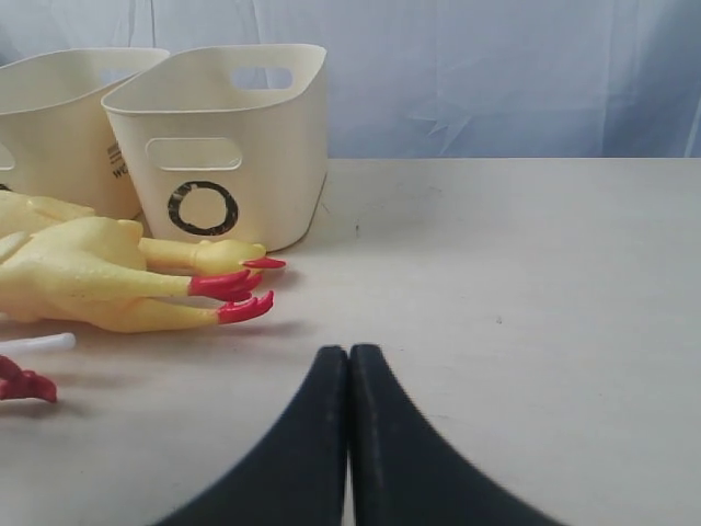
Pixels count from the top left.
How much farther forward along the gripper's axis is the whole chicken at column 89, row 275 than the fingertips? Roughly is fine.
=> About 0.25 m.
How far do I need to slide sideways to line up with the whole chicken at column 89, row 275? Roughly is fine.
=> 0.18 m left.
